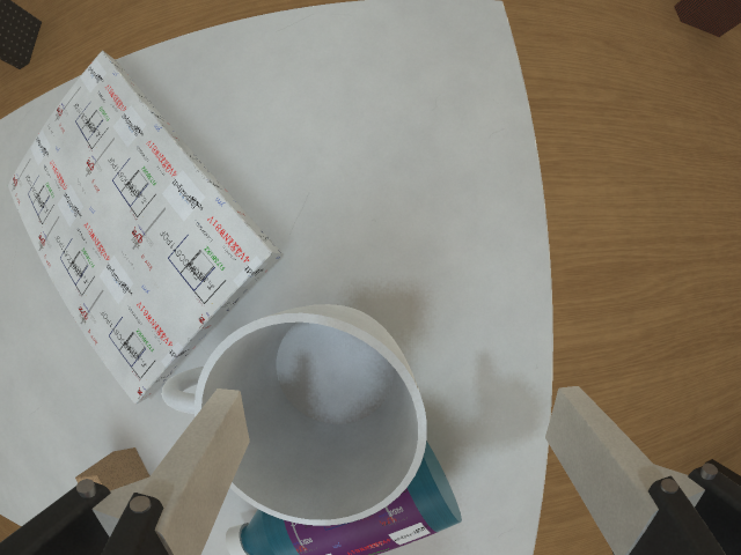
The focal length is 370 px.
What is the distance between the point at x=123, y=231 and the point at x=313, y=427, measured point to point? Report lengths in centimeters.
18.4 centimeters.
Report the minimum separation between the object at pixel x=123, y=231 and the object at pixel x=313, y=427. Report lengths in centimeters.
2.0 centimeters.
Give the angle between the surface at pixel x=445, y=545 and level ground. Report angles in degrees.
0 degrees.
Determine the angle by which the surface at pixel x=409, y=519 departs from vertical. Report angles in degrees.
87 degrees.
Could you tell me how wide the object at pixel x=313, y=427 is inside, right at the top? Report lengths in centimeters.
9.1 centimeters.
